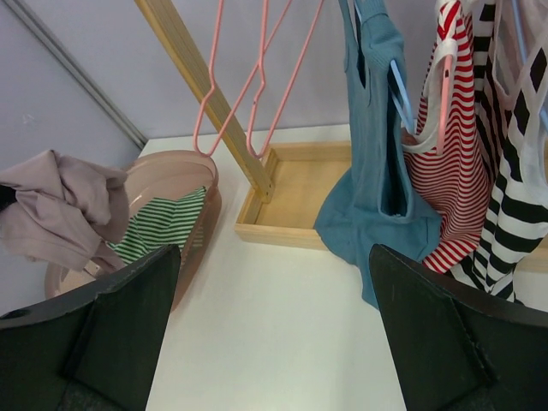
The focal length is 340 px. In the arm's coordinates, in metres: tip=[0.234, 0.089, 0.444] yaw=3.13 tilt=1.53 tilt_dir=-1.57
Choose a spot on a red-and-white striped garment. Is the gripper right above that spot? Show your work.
Red-and-white striped garment: pixel (449, 180)
Spot straight below the gripper: (381, 396)
Gap right in the image ≈ 0.133 m
Gap up in the image ≈ 0.176 m
Image right, in the arm's axes = (cos(yaw), sin(yaw)) = (cos(3.13), sin(3.13)) = (-1.000, 0.012)
Image up, in the arm's axes = (-sin(yaw), cos(yaw)) = (-0.012, -1.000)
Move = gap right × image right + gap up × image up = 0.133 × (-1.000, 0.012) + 0.176 × (-0.012, -1.000) = (-0.135, -0.174) m
Goal = tip + move = (0.234, 0.089) + (-0.135, -0.174) = (0.099, -0.085) m
Distance to move = √((-0.135)² + (-0.174)²) = 0.220 m
Lined up (within 0.02 m)? 0.220 ≥ 0.02, so no
